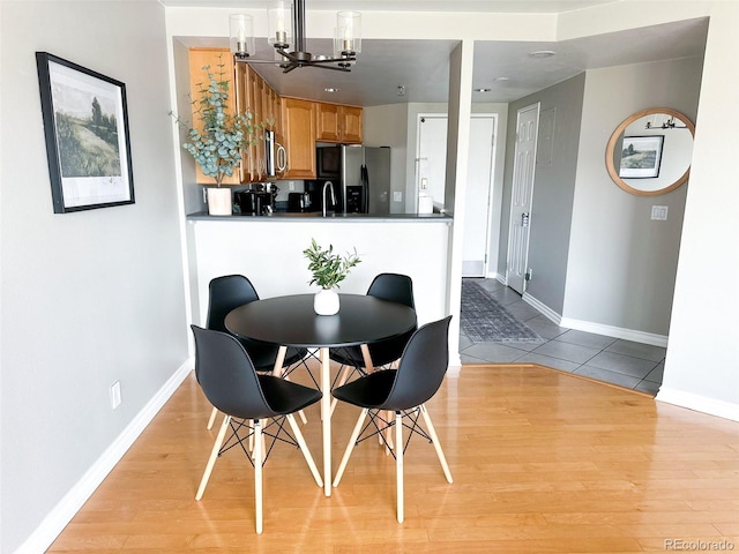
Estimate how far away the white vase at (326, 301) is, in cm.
235.9
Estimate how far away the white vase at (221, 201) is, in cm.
345.2
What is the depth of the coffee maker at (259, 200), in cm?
378.8
